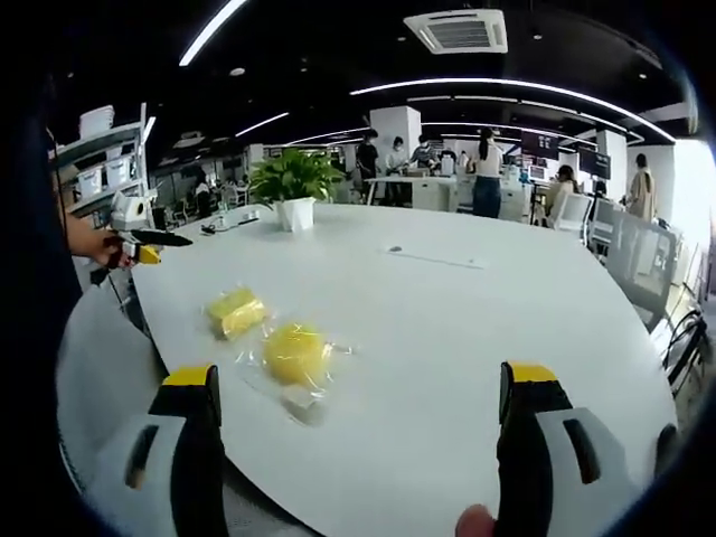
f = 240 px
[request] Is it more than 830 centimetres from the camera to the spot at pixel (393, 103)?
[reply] no
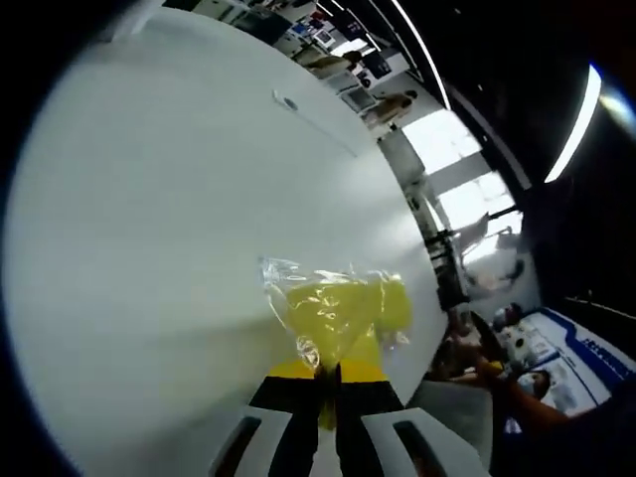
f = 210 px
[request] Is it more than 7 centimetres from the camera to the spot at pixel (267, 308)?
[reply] yes
